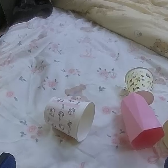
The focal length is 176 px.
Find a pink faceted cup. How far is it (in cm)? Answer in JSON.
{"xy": [141, 123], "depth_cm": 28.5}
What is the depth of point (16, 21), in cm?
62.6
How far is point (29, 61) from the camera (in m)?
0.46
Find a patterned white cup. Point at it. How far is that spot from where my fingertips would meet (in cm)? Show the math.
Where the fingertips would meet: at (89, 150), depth ≈ 13.1 cm
Patterned white cup: at (69, 117), depth ≈ 27.9 cm
Ahead = object depth - fingertip depth = 27.9 - 13.1 = 14.8 cm
Right of the fingertips ≈ -3.1 cm
Down from the fingertips ≈ -1.5 cm
Total distance = √(ahead² + right² + down²) = √(14.8² + (-3.1)² + (-1.5)²) = 15.2 cm
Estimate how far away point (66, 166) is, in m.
0.27
